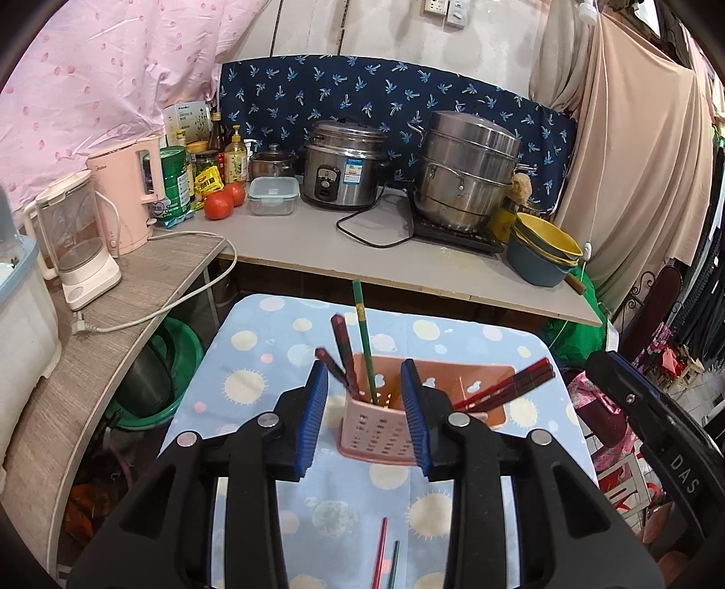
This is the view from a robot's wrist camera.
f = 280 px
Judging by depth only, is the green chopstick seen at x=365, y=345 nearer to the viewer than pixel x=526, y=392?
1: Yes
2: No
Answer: 2
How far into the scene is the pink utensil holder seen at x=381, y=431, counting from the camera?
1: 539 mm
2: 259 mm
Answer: 2
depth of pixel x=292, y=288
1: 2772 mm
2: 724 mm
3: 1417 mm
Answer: 2
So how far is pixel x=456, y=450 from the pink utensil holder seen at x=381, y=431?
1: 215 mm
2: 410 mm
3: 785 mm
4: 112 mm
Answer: 1
